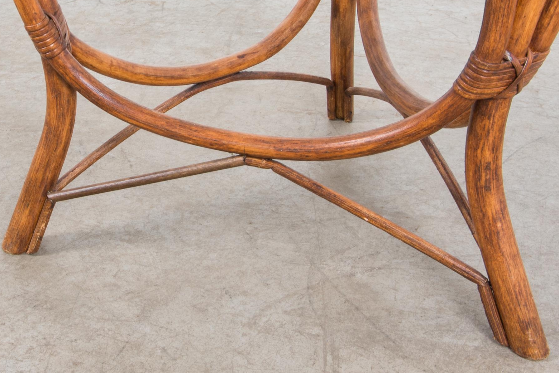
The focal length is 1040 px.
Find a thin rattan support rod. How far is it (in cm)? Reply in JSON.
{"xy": [176, 102], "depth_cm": 132.6}
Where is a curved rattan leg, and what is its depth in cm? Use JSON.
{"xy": [499, 229], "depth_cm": 107.1}
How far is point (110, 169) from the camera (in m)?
1.406
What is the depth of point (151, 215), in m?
1.296
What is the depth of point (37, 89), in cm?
164.2
